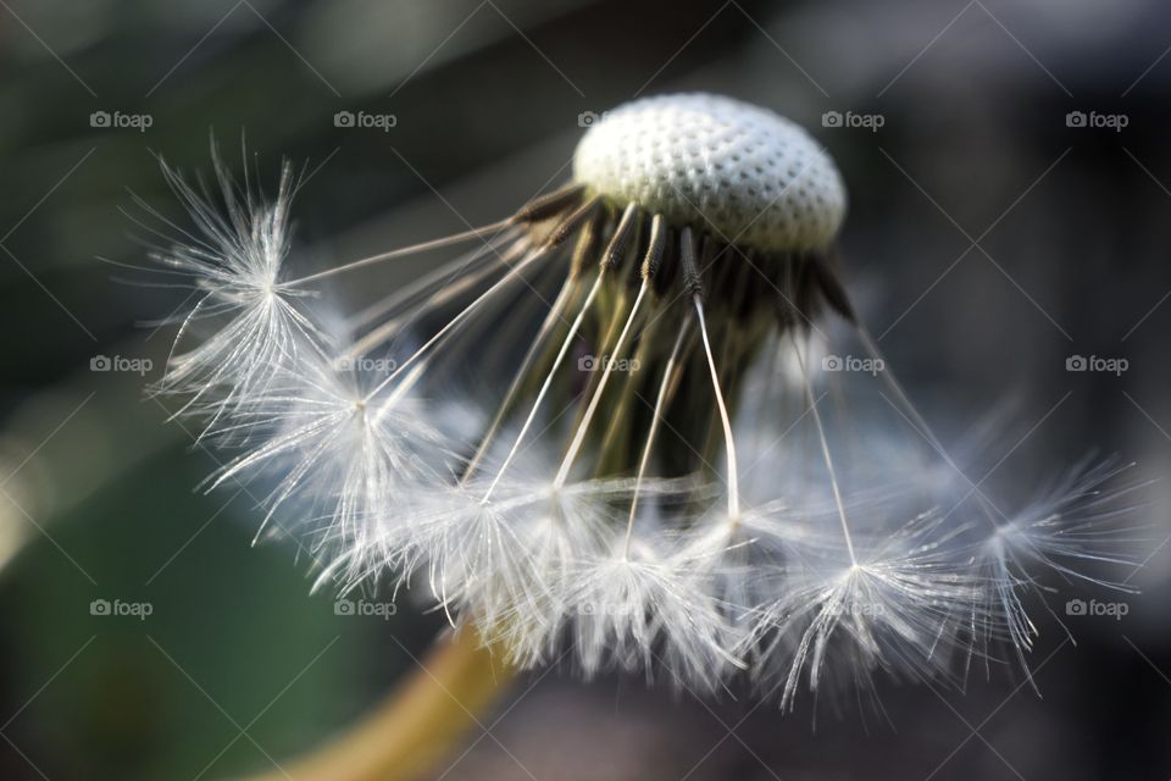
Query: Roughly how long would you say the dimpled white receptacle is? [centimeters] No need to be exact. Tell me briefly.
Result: Looks like 1 cm.
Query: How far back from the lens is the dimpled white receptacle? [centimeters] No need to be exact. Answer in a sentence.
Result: I'd estimate 6 cm.
